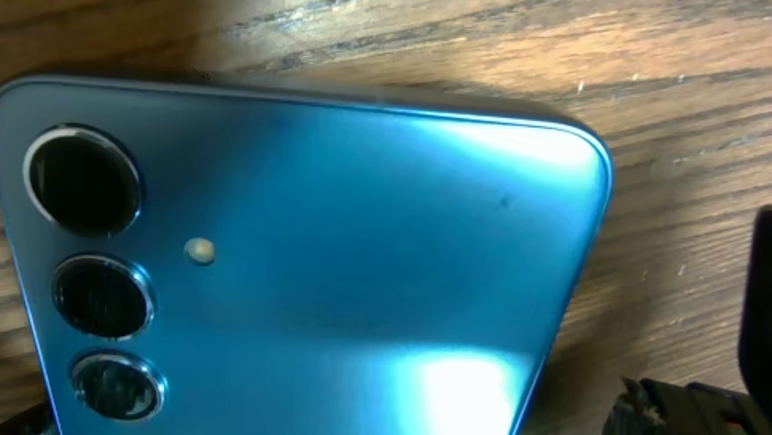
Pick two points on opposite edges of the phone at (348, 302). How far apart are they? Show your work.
True size ~ 8.1 cm
Edges: (26, 302), (567, 302)
Apparent size = 567 - 26 = 541 px
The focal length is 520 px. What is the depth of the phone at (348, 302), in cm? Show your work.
Distance = focal length * true size / apparent size = 520 * 8.1 / 541 = 7.8 cm
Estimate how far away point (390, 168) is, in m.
0.068
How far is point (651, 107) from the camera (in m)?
0.102
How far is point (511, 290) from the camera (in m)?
0.078
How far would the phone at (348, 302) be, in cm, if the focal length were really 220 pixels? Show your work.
Distance = focal length * true size / apparent size = 220 * 8.1 / 541 = 3.3 cm
